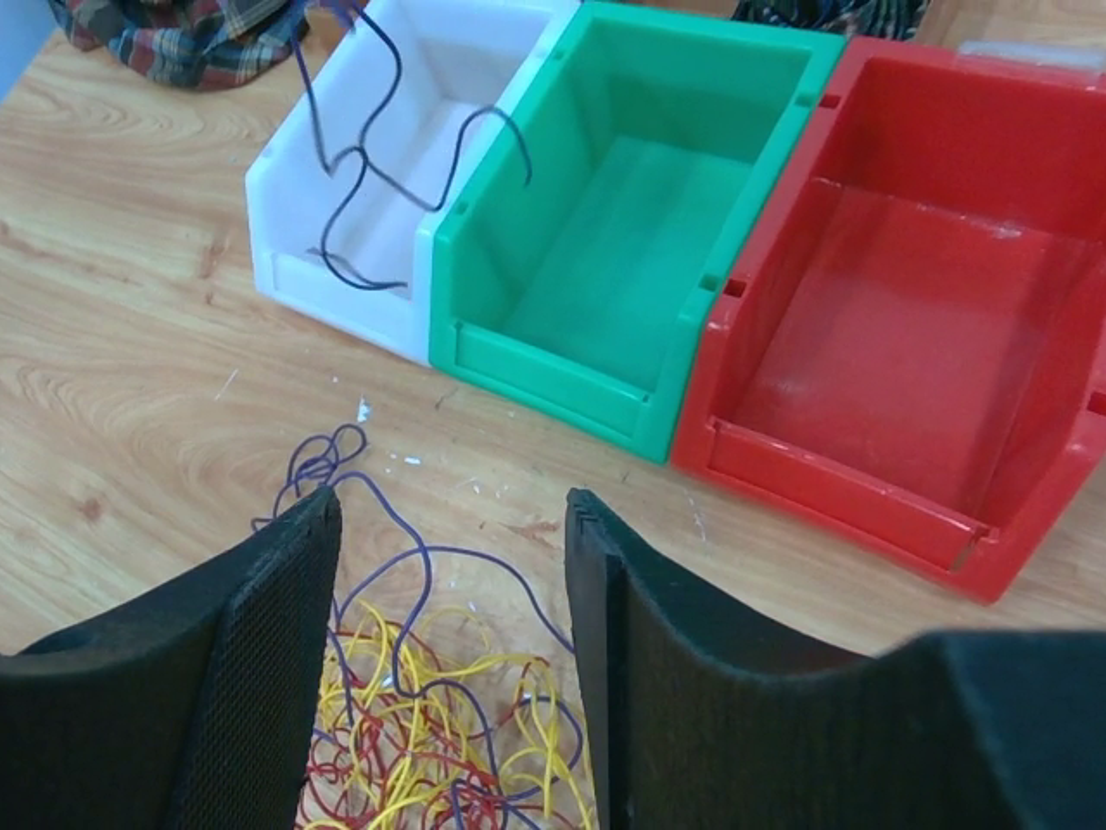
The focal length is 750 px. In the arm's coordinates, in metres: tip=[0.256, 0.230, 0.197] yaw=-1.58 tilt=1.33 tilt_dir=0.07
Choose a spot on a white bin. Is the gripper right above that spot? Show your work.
White bin: pixel (472, 44)
Going straight down, the gripper lands at: (604, 645)
Gap right in the picture ≈ -0.040 m
Gap up in the picture ≈ 0.306 m
Picture right, in the arm's axes = (cos(yaw), sin(yaw)) = (cos(-1.58), sin(-1.58)) = (-0.009, -1.000)
Picture up, in the arm's axes = (-sin(yaw), cos(yaw)) = (1.000, -0.009)
Move = gap right × picture right + gap up × picture up = -0.040 × (-0.009, -1.000) + 0.306 × (1.000, -0.009) = (0.306, 0.037) m
Target = tip + move = (0.256, 0.230) + (0.306, 0.037) = (0.562, 0.267) m
Distance to move = √(0.306² + 0.037²) = 0.308 m
Lined up (within 0.02 m)? 0.308 ≥ 0.02, so no
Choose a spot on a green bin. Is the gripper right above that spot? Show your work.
Green bin: pixel (584, 258)
Going straight down, the gripper lands at: (604, 645)
Gap right in the picture ≈ 0.004 m
Gap up in the picture ≈ 0.191 m
Picture right, in the arm's axes = (cos(yaw), sin(yaw)) = (cos(-1.58), sin(-1.58)) = (-0.009, -1.000)
Picture up, in the arm's axes = (-sin(yaw), cos(yaw)) = (1.000, -0.009)
Move = gap right × picture right + gap up × picture up = 0.004 × (-0.009, -1.000) + 0.191 × (1.000, -0.009) = (0.191, -0.006) m
Target = tip + move = (0.256, 0.230) + (0.191, -0.006) = (0.447, 0.224) m
Distance to move = √(0.191² + (-0.006)²) = 0.191 m
Lined up (within 0.02 m)? 0.191 ≥ 0.02, so no
